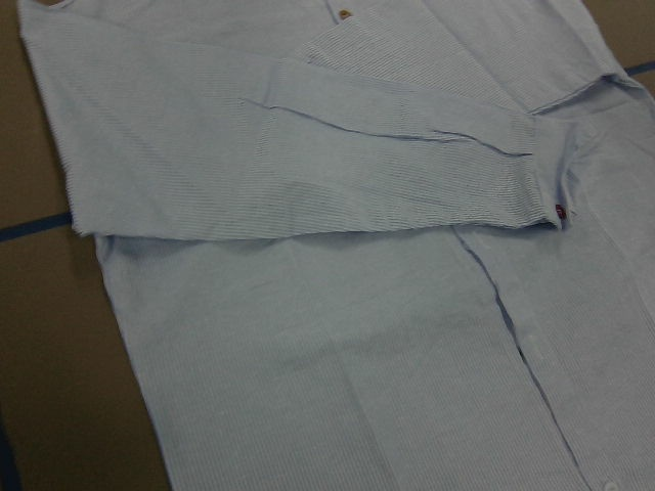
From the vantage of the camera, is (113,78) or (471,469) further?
(113,78)

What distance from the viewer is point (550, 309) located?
14.89 inches

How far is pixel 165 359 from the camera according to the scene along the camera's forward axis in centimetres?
31.8

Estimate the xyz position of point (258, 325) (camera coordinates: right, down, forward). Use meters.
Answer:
(-0.049, 0.055, 0.336)

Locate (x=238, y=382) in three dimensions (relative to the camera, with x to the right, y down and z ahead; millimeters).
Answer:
(-60, 90, 320)

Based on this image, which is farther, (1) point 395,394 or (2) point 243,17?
(2) point 243,17

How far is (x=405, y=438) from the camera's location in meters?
0.325

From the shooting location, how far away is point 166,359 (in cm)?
31.8

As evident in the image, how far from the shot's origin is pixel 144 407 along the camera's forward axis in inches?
12.10

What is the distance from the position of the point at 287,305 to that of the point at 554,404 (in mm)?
209

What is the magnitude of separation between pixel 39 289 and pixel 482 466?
0.326 metres

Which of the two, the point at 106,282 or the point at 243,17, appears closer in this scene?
the point at 106,282

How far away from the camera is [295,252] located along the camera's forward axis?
365 millimetres

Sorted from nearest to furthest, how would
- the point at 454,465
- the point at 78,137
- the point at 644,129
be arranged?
the point at 454,465 < the point at 78,137 < the point at 644,129

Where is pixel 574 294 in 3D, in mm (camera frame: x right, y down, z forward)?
(201, 37, 387)

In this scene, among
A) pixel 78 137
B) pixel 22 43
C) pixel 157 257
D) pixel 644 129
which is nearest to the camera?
pixel 157 257

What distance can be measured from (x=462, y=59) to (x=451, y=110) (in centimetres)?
7.0

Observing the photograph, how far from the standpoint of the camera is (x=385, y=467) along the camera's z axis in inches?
12.44

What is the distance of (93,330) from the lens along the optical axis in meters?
0.320

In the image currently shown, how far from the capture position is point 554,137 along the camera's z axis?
16.86 inches

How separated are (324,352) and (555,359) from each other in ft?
0.583

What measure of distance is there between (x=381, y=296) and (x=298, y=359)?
0.257ft

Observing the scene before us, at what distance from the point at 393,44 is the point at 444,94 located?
7.4 cm
